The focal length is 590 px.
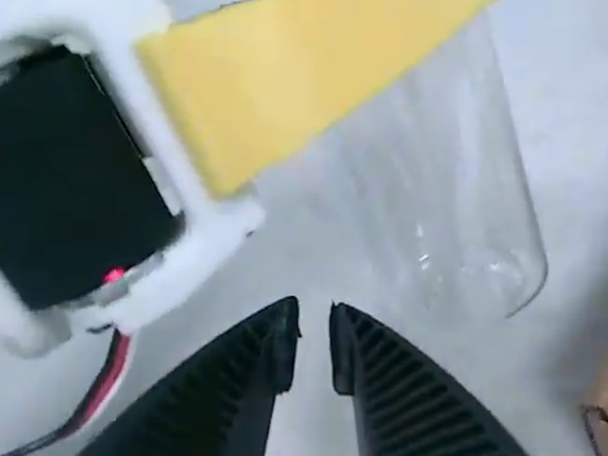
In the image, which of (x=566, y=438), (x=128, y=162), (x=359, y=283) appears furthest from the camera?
(x=359, y=283)

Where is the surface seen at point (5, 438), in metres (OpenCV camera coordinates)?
(-0.149, 0.106, 0.303)

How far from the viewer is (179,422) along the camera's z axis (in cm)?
9.6

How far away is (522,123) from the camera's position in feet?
0.90

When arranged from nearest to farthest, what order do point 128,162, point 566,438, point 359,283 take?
point 128,162
point 566,438
point 359,283

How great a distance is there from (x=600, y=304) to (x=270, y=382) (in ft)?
0.46

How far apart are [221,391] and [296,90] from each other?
2.11 inches

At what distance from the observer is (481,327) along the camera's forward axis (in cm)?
21.8

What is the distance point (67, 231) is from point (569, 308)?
0.18 metres

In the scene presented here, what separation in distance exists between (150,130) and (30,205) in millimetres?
19

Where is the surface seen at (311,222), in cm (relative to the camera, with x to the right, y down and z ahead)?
(0.4, -0.3, 29.6)

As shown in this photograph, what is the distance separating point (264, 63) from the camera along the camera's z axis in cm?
9.0

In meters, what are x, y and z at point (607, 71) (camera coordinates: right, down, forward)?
(0.144, -0.074, 0.273)

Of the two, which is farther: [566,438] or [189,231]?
[566,438]

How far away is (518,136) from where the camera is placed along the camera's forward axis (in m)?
0.27

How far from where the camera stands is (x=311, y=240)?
28.8cm

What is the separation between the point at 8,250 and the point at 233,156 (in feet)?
0.11

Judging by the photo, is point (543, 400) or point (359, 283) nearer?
point (543, 400)

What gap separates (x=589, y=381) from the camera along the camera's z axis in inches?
7.45

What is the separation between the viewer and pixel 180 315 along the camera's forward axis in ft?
0.98

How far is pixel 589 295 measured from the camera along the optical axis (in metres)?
0.21

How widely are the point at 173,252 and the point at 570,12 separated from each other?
29.6cm
